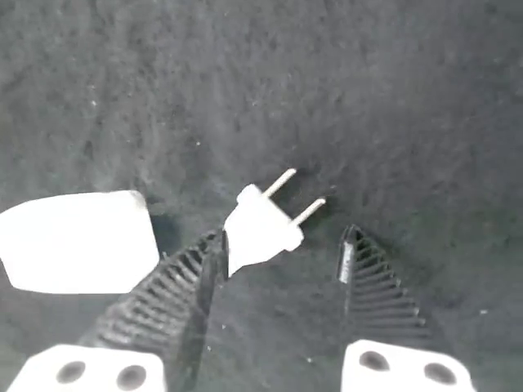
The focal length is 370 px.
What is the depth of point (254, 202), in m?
0.120
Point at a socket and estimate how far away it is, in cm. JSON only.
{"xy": [78, 240], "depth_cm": 13.0}
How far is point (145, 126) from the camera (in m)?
0.124
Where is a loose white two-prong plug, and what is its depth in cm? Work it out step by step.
Position in the image: (265, 224)
Endpoints: (254, 185), (282, 251)
Size in pixels = √((282 − 254)² + (251 − 185)²) = 72 px
Real size ≈ 2.4 cm
Depth = focal length × real size / size in pixels = 370 × 2.4 / 72 = 12.3 cm
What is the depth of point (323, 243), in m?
0.125
